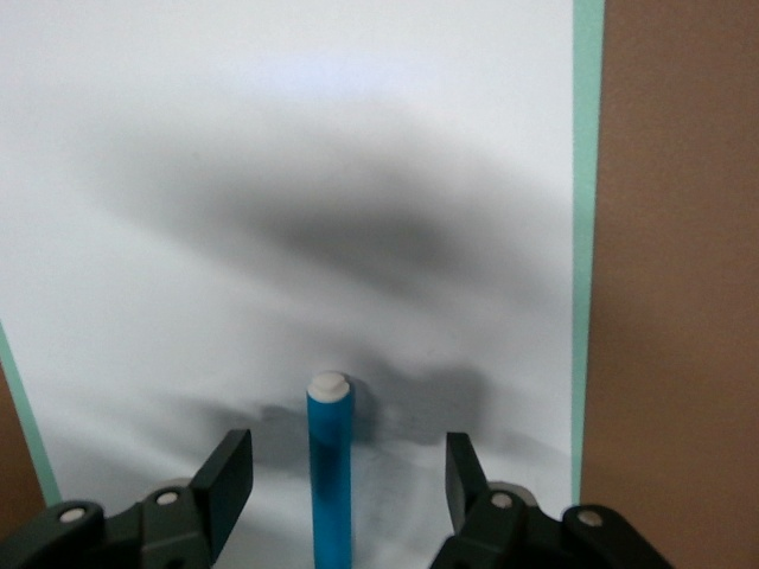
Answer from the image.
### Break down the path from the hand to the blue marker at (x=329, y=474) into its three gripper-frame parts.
0.4 inches left, 0.4 inches down, 0.2 inches forward

